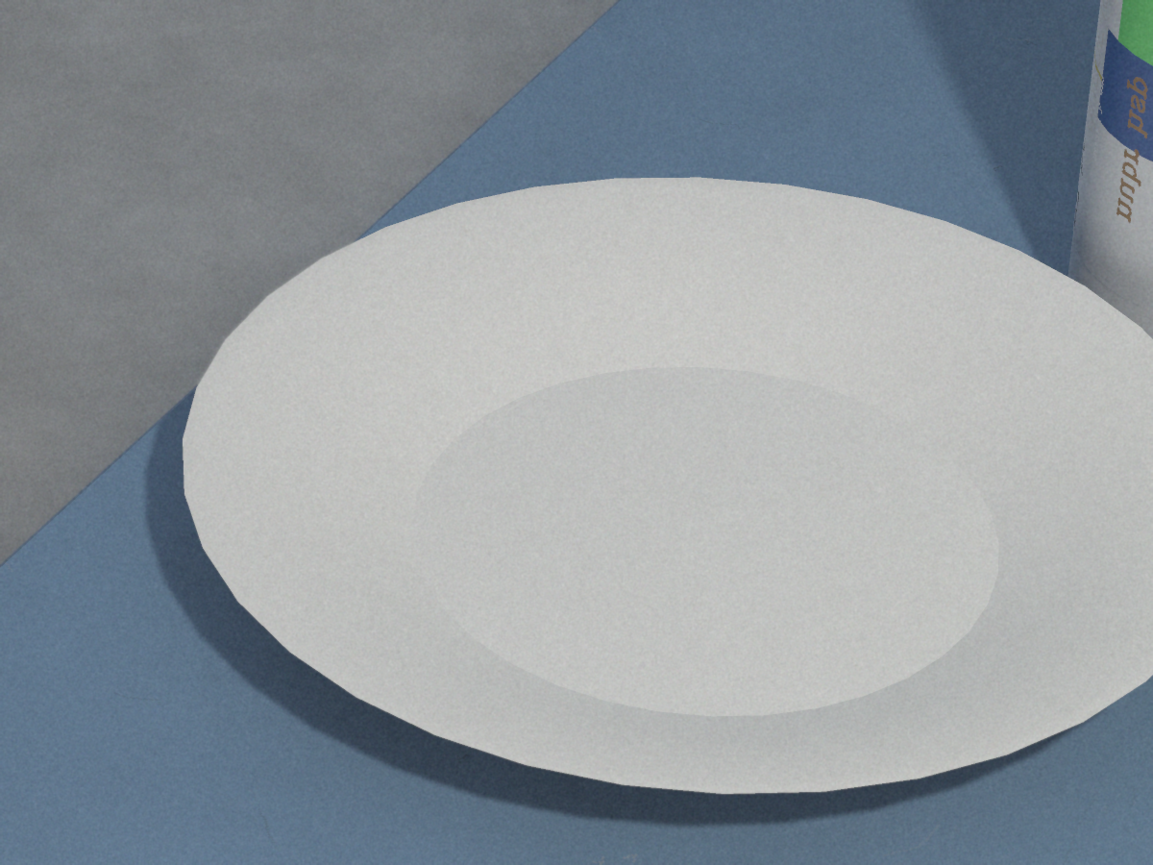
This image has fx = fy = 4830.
1. What is the Euclidean distance between point column 88, row 583 and the plate @ column 691, row 484? (Unit: centimeters) No need to be exact.
10 cm.
2. I'm wondering how far point column 282, row 675 is from point column 764, row 428. (Unit: centimeters) No need to be exact.
10 cm.
3. the depth at point column 614, row 749? (Unit: centimeters) No need to be exact.
70 cm.
